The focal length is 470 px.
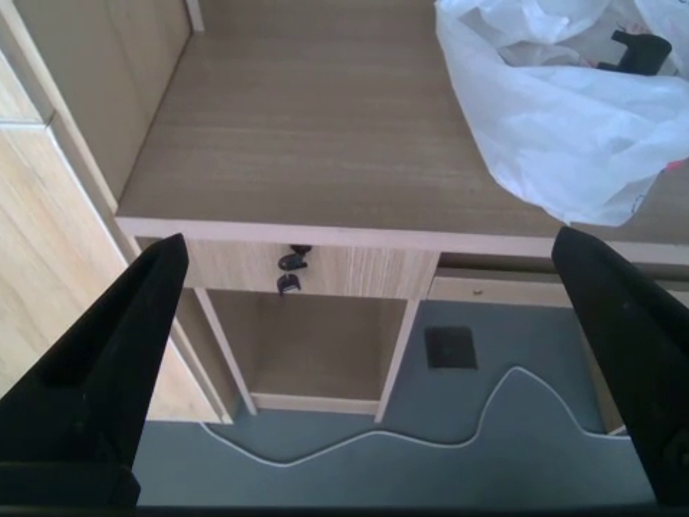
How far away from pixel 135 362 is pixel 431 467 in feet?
3.115

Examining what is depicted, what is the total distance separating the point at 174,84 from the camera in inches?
21.14

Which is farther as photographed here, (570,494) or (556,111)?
(570,494)

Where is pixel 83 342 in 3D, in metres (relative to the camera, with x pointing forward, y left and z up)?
(0.090, 0.050, -0.016)

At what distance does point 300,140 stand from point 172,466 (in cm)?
73.8

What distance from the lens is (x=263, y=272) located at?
496 millimetres

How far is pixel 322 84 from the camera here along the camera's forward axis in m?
0.547

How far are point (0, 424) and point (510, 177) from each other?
1.354 ft

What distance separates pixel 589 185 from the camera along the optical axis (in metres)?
0.409

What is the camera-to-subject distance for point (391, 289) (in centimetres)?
52.9

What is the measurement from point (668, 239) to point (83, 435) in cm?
50.0

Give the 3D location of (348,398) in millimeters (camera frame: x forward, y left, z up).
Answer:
(892, -11, -263)

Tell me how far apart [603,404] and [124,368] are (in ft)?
3.694

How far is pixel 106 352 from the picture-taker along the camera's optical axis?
0.289ft

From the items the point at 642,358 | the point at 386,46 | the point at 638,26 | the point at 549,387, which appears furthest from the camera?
the point at 549,387

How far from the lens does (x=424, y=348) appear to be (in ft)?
3.556

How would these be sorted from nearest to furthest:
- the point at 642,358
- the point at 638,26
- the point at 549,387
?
the point at 642,358 < the point at 638,26 < the point at 549,387

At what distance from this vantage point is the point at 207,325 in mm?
694

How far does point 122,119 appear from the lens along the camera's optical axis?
1.420ft

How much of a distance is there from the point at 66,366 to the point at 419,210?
1.256 feet

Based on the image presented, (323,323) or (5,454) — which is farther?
(323,323)

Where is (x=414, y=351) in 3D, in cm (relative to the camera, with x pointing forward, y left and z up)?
(108.4, -16.2, -21.0)

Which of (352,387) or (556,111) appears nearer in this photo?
(556,111)
